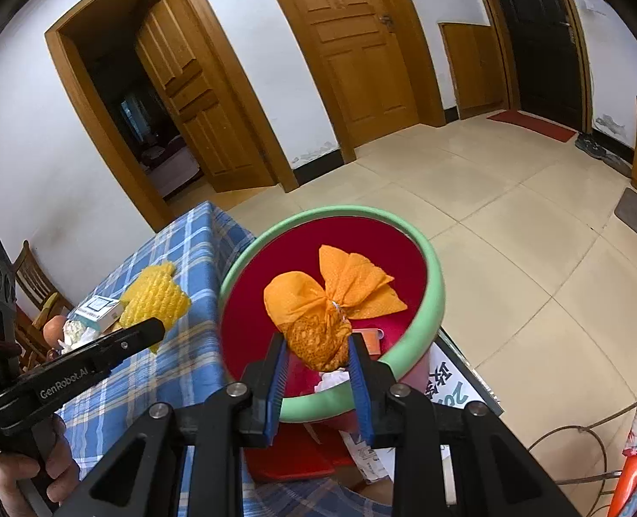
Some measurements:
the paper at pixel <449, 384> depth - 13.1 in.
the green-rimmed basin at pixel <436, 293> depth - 7.1 in.
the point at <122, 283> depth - 15.0 in.
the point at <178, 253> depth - 13.9 in.
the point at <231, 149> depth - 70.7 in.
